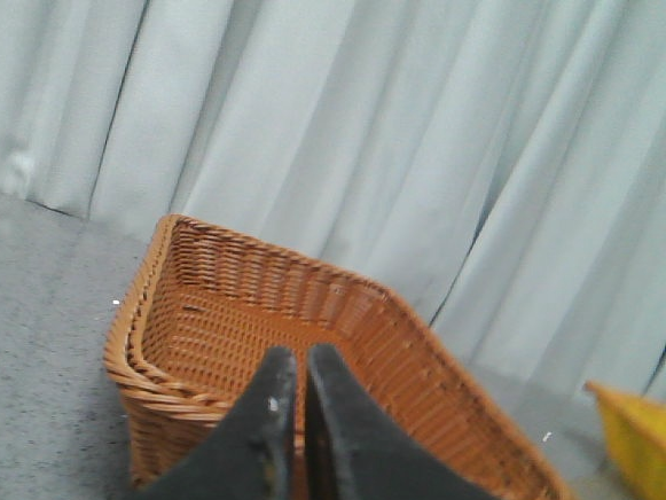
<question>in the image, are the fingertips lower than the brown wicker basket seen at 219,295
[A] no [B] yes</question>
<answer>[B]</answer>
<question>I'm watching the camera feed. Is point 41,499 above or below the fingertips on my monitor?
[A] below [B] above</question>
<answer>[A]</answer>
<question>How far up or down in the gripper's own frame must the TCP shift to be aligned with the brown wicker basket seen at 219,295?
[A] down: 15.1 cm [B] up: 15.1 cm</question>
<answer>[A]</answer>
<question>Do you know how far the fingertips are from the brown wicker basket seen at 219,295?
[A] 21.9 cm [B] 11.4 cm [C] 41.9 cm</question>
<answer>[C]</answer>
